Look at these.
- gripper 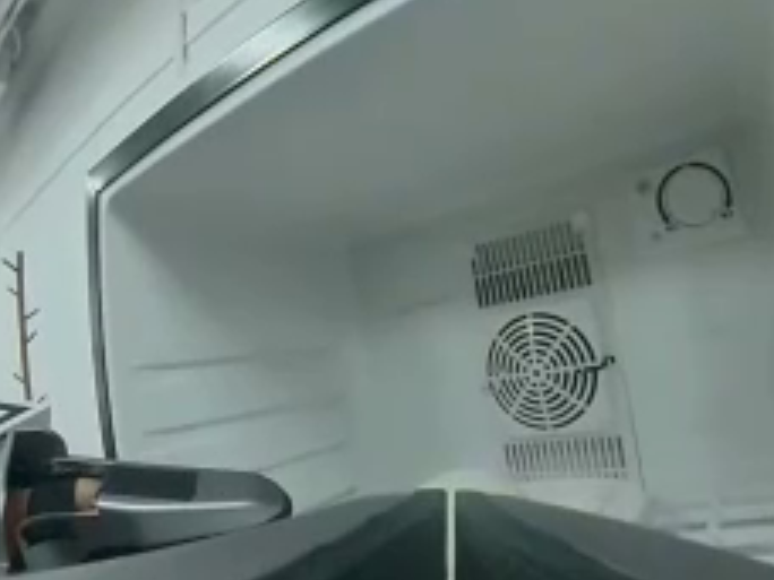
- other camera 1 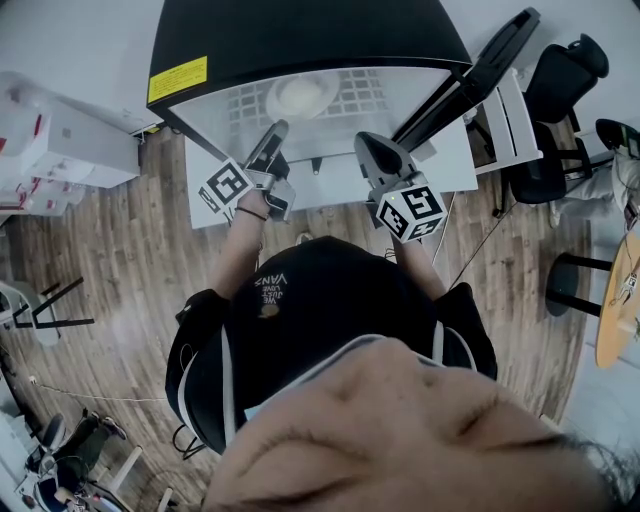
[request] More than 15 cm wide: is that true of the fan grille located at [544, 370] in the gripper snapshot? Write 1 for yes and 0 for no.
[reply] 0
